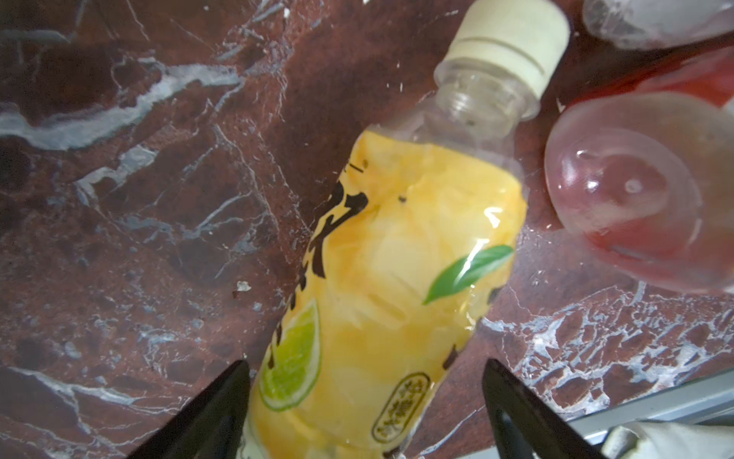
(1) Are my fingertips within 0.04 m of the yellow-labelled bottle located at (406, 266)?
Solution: No.
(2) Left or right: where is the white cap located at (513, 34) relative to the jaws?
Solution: Right.
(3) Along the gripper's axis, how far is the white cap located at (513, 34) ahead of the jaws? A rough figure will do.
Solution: 0.02 m.
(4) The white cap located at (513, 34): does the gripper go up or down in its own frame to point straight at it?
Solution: Up.
